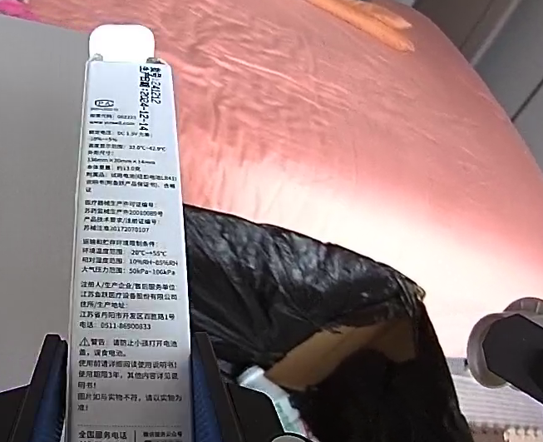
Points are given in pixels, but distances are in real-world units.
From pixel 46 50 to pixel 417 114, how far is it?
1185 mm

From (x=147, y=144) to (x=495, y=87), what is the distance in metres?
2.929

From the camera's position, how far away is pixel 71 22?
880 mm

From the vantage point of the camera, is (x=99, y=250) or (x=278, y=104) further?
(x=278, y=104)

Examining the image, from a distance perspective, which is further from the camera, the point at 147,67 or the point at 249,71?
the point at 249,71

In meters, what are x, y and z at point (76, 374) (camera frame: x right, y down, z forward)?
(-0.040, 0.032, 0.098)

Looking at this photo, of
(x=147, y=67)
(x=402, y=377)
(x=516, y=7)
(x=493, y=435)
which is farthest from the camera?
(x=516, y=7)

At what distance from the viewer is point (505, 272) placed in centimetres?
116.3

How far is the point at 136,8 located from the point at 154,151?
1.032 metres

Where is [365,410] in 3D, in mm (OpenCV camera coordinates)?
(109, 197, 519)

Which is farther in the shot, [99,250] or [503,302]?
[503,302]

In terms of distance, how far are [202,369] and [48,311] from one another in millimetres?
140

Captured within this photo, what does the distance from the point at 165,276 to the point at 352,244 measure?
0.918m

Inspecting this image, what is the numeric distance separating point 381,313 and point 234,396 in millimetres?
430

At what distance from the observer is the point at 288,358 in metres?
0.572

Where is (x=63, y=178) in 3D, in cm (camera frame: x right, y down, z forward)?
(-11.3, -2.4, 26.4)

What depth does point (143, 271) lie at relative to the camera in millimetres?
114

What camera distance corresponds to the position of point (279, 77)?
1.115 metres

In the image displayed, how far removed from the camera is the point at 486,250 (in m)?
1.128

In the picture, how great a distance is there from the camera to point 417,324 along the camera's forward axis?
18.85 inches

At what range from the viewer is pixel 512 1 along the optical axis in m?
2.342

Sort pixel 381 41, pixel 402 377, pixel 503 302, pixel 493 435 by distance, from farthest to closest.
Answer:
pixel 381 41, pixel 493 435, pixel 503 302, pixel 402 377

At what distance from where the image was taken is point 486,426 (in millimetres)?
1430
